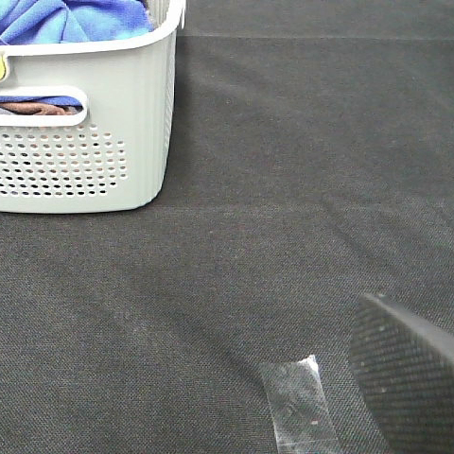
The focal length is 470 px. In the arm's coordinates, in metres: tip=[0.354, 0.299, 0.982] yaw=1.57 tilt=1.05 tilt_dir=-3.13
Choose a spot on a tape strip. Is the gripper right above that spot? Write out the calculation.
Tape strip: pixel (297, 398)
Spot straight below the gripper: below the picture
Error right in the picture ≈ 0.099 m
Error up in the picture ≈ 0.061 m
Picture right, in the arm's axes = (cos(yaw), sin(yaw)) = (cos(1.57), sin(1.57)) = (0.001, 1.000)
Picture up, in the arm's axes = (-sin(yaw), cos(yaw)) = (-1.000, 0.001)
Move = error right × picture right + error up × picture up = 0.099 × (0.001, 1.000) + 0.061 × (-1.000, 0.001) = (-0.061, 0.099) m
New position = tip + move = (0.354, 0.299) + (-0.061, 0.099) = (0.293, 0.398) m
Length of the move = √((-0.061)² + 0.099²) = 0.116 m
Lined up (within 0.02 m)? 0.116 ≥ 0.02, so no
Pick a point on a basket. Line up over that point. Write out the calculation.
Basket: pixel (57, 142)
Spot straight below the gripper: below the picture
Error right in the picture ≈ -0.090 m
Error up in the picture ≈ 0.233 m
Picture right, in the arm's axes = (cos(yaw), sin(yaw)) = (cos(1.57), sin(1.57)) = (0.001, 1.000)
Picture up, in the arm's axes = (-sin(yaw), cos(yaw)) = (-1.000, 0.001)
Move = error right × picture right + error up × picture up = -0.090 × (0.001, 1.000) + 0.233 × (-1.000, 0.001) = (-0.233, -0.090) m
New position = tip + move = (0.354, 0.299) + (-0.233, -0.090) = (0.121, 0.209) m
Length of the move = √((-0.233)² + (-0.090)²) = 0.250 m
Lined up to begin with (within 0.02 m)? 0.250 ≥ 0.02, so no
